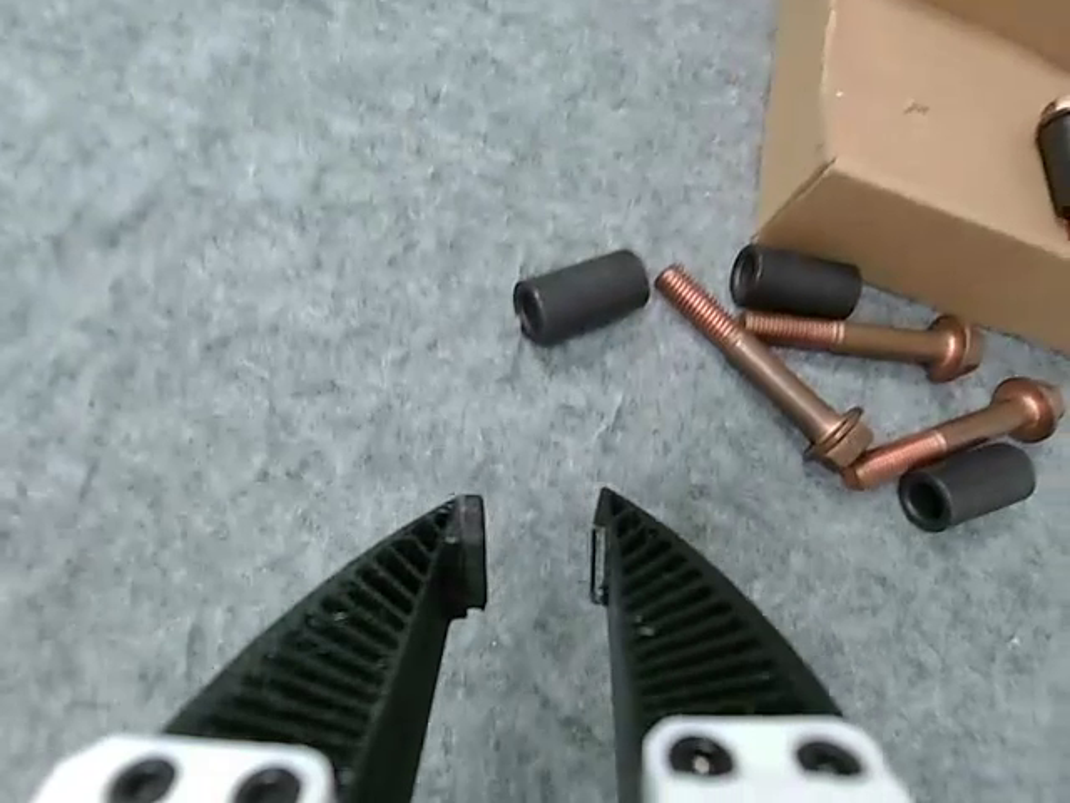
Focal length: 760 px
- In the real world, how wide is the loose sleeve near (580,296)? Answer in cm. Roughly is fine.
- Maybe 2 cm.
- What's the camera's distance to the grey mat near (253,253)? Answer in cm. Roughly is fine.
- That's 22 cm.
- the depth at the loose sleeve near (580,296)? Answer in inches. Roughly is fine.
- The depth is 8 in.
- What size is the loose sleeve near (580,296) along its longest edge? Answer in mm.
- 39 mm or so.
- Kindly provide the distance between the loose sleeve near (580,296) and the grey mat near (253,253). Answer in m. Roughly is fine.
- My estimate is 0.09 m.
